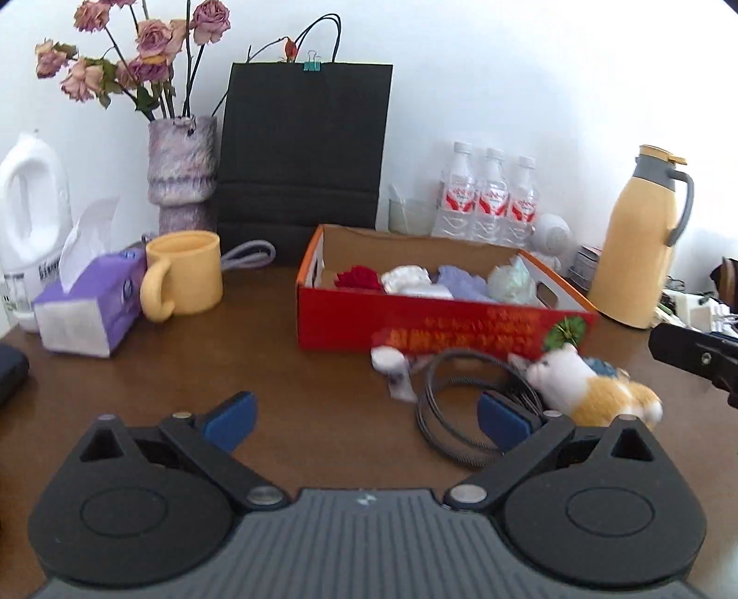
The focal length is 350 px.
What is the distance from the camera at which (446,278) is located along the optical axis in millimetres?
500

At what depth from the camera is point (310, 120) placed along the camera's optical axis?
45.4cm

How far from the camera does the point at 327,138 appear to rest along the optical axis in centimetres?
46.4

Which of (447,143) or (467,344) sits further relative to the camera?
(447,143)

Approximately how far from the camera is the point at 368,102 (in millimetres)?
439

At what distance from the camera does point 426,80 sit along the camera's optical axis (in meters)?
0.519

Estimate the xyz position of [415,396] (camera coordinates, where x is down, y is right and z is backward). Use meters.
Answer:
(0.083, 0.041, -0.291)

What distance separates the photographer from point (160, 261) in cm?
32.3

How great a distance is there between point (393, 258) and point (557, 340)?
27.4 cm

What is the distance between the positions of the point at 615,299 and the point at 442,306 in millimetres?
388

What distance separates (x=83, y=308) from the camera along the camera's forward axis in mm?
243

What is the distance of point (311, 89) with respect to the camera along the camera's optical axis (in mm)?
437

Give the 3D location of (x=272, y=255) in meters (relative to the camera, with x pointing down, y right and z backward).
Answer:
(-0.067, -0.145, -0.508)

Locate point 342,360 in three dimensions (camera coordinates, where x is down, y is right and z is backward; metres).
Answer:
(0.058, -0.025, -0.327)

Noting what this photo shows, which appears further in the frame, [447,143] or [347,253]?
[447,143]

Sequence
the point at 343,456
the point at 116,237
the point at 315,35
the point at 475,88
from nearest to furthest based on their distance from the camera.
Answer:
the point at 343,456, the point at 315,35, the point at 475,88, the point at 116,237

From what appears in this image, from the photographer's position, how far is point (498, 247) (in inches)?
20.61

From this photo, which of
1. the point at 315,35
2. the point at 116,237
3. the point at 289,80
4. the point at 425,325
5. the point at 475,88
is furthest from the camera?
the point at 116,237

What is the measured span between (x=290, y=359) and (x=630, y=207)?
0.563 metres

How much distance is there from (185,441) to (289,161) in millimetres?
476

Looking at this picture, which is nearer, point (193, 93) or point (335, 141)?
point (335, 141)

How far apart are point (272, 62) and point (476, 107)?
35.7 centimetres

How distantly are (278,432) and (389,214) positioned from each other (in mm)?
435
